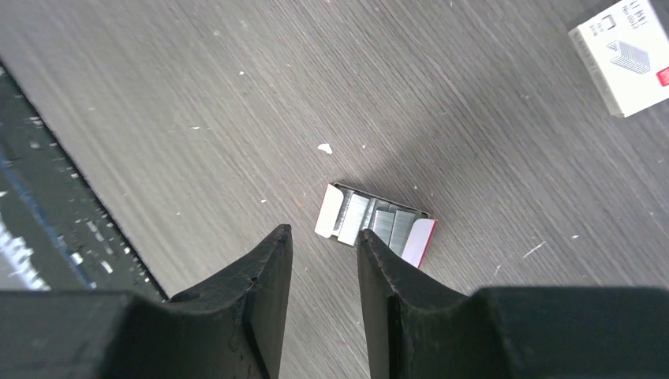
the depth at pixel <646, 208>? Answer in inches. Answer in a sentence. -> Its depth is about 7.9 in.
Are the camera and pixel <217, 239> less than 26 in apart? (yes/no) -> yes
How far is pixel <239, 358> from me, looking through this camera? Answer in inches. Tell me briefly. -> 2.5 in.
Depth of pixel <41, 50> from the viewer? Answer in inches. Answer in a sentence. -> The camera is 11.3 in from pixel <41, 50>.
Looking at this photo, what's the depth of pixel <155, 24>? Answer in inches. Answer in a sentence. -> The camera is 10.1 in from pixel <155, 24>.
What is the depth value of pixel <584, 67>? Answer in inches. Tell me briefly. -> 7.7 in from the camera.
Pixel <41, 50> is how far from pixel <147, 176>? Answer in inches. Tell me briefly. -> Approximately 5.6 in.
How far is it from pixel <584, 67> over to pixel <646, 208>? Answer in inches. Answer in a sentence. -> I'd say 3.6 in.
